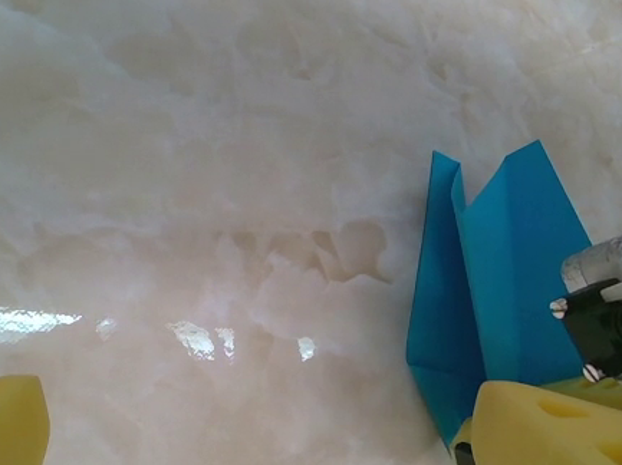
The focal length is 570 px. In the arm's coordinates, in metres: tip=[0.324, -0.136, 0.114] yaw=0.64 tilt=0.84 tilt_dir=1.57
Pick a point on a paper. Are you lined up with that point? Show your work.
Paper: pixel (497, 282)
Where the gripper would land if lowered vertically: (80, 358)
Offset right in the image ≈ 0.178 m
Offset up in the image ≈ 0.028 m
Image right, in the arm's axes = (cos(yaw), sin(yaw)) = (cos(0.64), sin(0.64)) = (0.802, 0.597)
Image up, in the arm's axes = (-sin(yaw), cos(yaw)) = (-0.597, 0.802)
Move = offset right × image right + offset up × image up = 0.178 × (0.802, 0.597) + 0.028 × (-0.597, 0.802) = (0.126, 0.129) m
New position = tip + move = (0.324, -0.136) + (0.126, 0.129) = (0.450, -0.007) m
Distance to move = √(0.126² + 0.129²) = 0.180 m
Lined up (within 0.02 m)? 0.180 ≥ 0.02, so no
